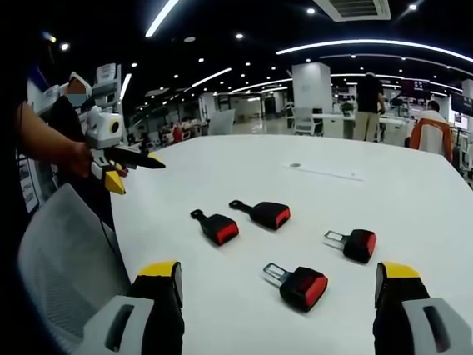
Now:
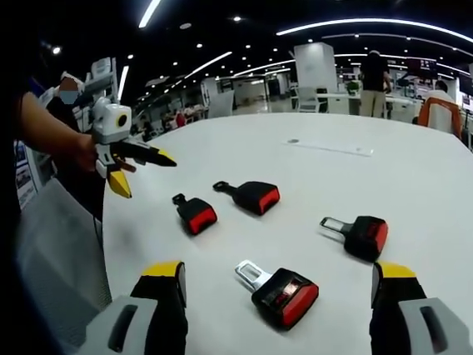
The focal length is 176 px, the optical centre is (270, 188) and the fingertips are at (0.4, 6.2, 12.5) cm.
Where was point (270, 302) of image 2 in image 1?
[296, 289]
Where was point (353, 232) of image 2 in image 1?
[350, 241]
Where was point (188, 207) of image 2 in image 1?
[211, 222]
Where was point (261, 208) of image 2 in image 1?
[277, 224]
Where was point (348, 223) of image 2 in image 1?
[346, 235]
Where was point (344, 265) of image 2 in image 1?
[344, 265]
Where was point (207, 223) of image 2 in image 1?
[231, 236]
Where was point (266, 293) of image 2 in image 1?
[292, 284]
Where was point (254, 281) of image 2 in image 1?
[279, 277]
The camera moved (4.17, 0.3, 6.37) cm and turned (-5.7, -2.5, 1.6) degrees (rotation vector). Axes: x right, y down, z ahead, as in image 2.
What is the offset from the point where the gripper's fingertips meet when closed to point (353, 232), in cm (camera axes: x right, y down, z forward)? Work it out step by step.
Match in image 1: (350, 241)
Lens distortion: too large to triangulate
Estimated depth ≈ 18.7 cm
Right of the camera ≈ 9.8 cm
Down from the camera ≈ 5.1 cm
From the fingertips = (right, down, depth) - fingertips = (9.8, 5.1, 18.7) - (0.4, 6.2, 12.5) = (9.4, -1.1, 6.2) cm
Between the fingers? no
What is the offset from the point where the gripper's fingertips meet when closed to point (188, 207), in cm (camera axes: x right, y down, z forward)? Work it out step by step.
Match in image 1: (211, 222)
Lens distortion: too large to triangulate
Estimated depth ≈ 26.3 cm
Right of the camera ≈ -13.3 cm
Down from the camera ≈ 3.2 cm
From the fingertips = (right, down, depth) - fingertips = (-13.3, 3.2, 26.3) - (0.4, 6.2, 12.5) = (-13.7, -3.0, 13.8) cm
Between the fingers? no
